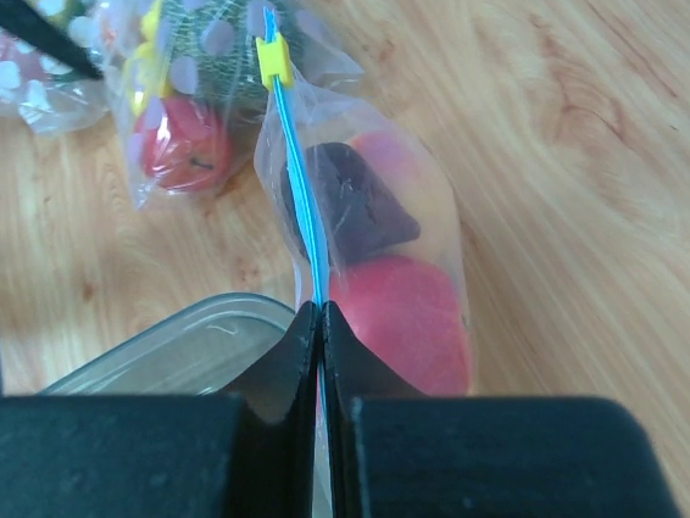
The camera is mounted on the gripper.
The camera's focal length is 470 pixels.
In distance from the camera, the red plastic apple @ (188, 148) compared with the small yellow clip is farther.
To sit at the horizontal centre of the frame, the red plastic apple should move right.
